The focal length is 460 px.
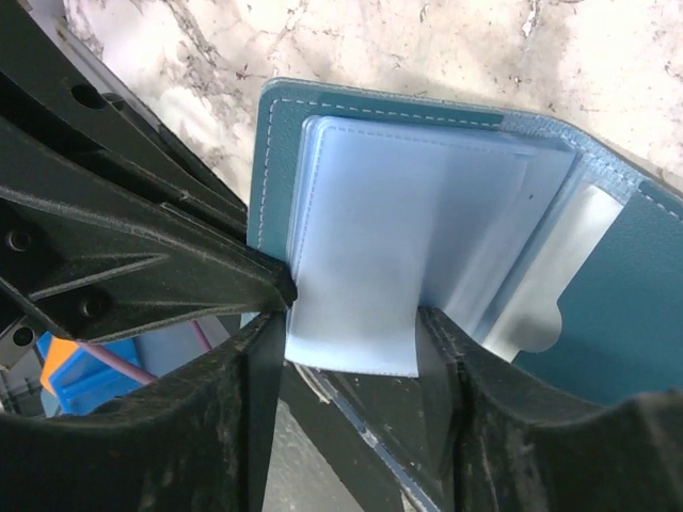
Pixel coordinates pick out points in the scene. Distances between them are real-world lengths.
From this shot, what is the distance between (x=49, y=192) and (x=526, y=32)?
0.127 meters

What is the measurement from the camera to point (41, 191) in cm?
11.8

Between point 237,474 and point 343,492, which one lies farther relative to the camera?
point 343,492

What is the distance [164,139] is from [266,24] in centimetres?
18.4

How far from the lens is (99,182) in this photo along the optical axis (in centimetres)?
12.5

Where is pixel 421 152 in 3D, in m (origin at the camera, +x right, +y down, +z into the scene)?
(0.019, -0.024, 0.107)

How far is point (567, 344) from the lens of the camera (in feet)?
0.415

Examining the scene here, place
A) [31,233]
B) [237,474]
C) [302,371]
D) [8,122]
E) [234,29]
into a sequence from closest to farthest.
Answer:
[237,474] → [8,122] → [31,233] → [234,29] → [302,371]

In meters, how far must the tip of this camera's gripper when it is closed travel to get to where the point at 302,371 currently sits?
0.143

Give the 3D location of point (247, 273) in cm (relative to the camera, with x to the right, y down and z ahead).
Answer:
(-2.5, 0.5, 12.7)

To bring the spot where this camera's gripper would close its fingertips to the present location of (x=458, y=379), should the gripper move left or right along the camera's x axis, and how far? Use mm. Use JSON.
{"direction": "right", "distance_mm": 19}

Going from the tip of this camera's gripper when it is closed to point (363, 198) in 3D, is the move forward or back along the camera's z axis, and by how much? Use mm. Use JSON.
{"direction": "back", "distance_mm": 34}

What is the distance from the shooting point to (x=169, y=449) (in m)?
0.063

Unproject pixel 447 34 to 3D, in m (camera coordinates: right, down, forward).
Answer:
(0.032, -0.066, 0.136)

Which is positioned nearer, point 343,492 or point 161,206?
point 161,206

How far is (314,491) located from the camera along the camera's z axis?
32.9 cm

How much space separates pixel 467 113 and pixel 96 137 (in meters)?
0.100

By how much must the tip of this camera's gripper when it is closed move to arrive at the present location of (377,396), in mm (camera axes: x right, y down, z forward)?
(14, 50, 79)

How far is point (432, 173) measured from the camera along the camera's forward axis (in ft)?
0.360

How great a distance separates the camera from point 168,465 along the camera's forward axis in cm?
6.2

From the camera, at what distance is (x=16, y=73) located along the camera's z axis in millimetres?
127

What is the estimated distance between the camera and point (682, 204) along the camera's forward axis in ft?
0.315

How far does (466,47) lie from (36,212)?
0.432ft

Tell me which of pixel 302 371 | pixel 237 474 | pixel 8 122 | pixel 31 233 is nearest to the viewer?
pixel 237 474

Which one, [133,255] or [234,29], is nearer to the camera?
[133,255]

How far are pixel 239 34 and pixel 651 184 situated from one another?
20.1 centimetres

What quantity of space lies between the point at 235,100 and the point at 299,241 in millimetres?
159
